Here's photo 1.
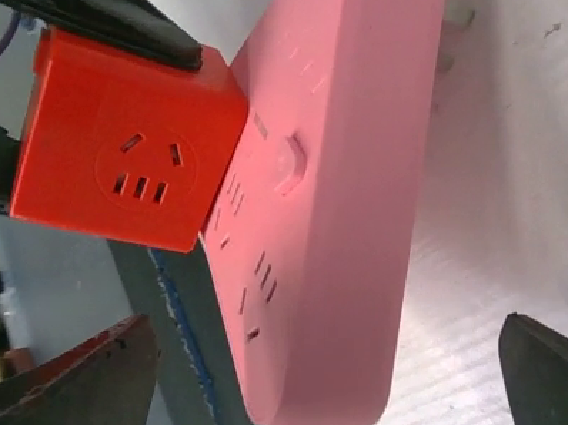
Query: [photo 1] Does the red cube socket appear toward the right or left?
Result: Left
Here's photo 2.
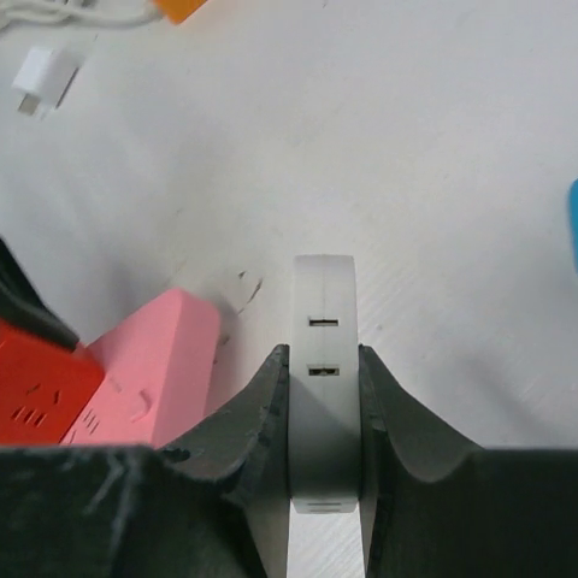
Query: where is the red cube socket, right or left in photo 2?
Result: Left
